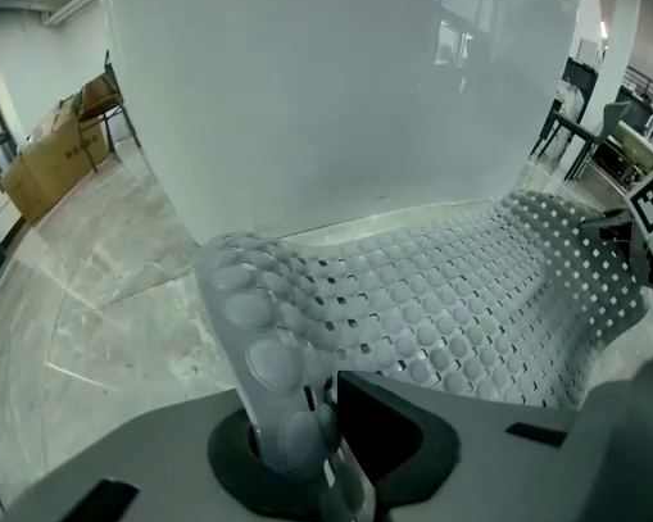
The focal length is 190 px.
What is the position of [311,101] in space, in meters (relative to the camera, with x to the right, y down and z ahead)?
(-0.015, -0.156, 0.162)

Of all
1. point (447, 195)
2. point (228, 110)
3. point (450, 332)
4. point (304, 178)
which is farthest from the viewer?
point (447, 195)

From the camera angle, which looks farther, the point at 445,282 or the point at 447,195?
the point at 447,195

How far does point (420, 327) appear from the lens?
18.8cm

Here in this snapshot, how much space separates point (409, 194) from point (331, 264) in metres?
0.185

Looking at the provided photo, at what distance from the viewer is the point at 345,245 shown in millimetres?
262

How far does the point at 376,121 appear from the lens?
195mm

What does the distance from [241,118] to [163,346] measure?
0.253m

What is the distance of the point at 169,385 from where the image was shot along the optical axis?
0.470 feet

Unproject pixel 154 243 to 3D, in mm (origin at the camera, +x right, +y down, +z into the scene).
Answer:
(-299, -37, 275)

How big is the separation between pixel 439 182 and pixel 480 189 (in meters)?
0.153

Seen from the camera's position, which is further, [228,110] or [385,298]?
[385,298]

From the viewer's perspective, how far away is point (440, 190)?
0.319m

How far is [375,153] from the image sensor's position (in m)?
0.227

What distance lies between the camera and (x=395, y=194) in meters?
0.292

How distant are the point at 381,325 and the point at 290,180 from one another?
0.194 metres

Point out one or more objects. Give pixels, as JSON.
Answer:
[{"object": "bathtub", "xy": [340, 90]}]

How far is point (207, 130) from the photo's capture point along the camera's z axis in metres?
0.150
